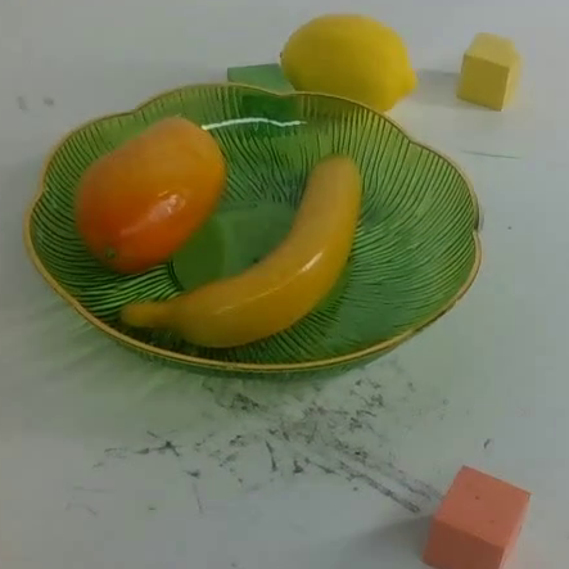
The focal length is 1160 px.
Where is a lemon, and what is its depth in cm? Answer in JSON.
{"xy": [346, 58], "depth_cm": 76.2}
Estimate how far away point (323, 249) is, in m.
0.638
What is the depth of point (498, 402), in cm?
63.1
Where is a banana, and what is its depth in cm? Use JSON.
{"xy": [253, 302], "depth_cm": 60.1}
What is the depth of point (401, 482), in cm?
58.4
